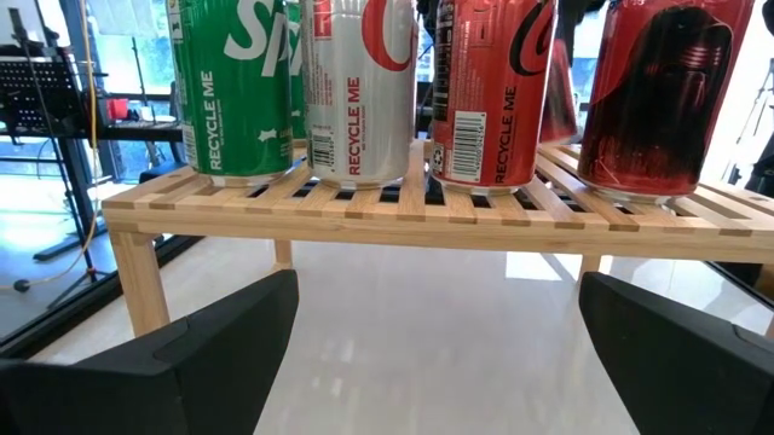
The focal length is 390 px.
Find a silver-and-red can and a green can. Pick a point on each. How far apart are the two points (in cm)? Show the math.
Silver-and-red can: at (358, 40), depth ≈ 20.5 cm
Green can: at (226, 32), depth ≈ 20.5 cm
Gap across the image ≈ 7.0 cm
Depth gap = 20.5 − 20.5 = 0.0 cm
Straight-line distance = √(gap across the image² + depth gap²) = √(7.0² + 0.0²) = 7.0 cm
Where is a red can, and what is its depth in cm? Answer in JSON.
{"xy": [670, 42], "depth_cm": 19.6}
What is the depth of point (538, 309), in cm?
44.2
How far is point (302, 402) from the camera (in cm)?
30.9
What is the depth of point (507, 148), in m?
0.222
